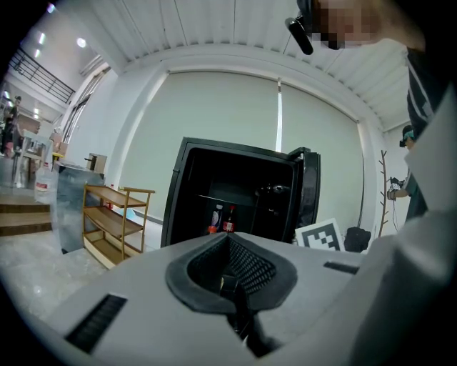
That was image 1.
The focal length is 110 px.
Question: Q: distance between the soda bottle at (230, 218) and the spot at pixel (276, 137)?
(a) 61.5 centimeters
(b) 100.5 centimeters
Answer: b

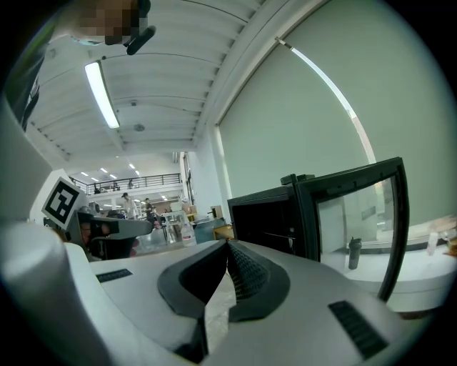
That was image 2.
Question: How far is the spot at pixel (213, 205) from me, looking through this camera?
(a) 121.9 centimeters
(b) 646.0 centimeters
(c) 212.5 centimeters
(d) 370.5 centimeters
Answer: c

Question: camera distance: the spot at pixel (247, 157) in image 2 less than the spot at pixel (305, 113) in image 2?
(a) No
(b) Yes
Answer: a

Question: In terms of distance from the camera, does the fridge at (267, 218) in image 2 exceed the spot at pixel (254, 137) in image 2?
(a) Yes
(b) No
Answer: b

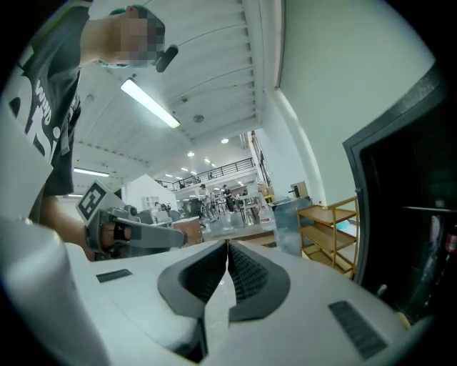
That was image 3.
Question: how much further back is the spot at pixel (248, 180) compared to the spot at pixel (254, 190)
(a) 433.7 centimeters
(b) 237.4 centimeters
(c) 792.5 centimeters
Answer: b

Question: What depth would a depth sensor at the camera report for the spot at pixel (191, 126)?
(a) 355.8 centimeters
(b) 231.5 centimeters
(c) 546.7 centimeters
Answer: b

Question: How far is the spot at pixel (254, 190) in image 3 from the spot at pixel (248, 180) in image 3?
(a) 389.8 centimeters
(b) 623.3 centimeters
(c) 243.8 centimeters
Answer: c

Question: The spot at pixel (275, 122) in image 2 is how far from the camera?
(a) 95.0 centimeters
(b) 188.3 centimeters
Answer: a

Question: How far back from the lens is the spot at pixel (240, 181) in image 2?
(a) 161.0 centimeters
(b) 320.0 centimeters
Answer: a

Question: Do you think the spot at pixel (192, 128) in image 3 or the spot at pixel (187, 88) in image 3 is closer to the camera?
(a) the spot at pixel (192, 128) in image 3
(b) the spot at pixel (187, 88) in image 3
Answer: b

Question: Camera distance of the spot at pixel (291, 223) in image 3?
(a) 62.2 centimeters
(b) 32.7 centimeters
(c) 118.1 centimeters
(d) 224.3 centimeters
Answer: c

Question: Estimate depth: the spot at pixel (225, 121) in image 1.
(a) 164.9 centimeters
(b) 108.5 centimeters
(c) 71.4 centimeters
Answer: b

